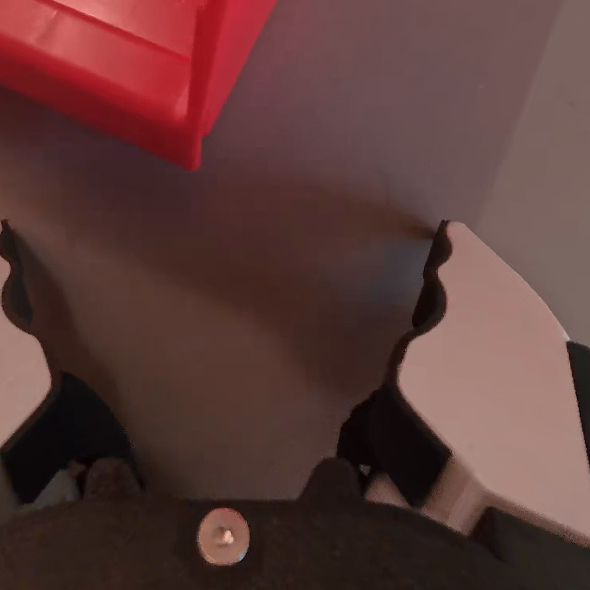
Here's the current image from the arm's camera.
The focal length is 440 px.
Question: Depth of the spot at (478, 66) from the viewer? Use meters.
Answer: ~0.150 m

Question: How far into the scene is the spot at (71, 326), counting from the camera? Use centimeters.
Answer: ~12.4 cm

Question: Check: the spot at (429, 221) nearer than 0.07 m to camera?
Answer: no

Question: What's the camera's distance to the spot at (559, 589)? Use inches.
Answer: ~2.4 in

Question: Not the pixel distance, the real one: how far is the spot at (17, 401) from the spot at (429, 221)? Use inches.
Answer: ~4.8 in

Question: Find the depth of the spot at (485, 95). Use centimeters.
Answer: ~15.0 cm

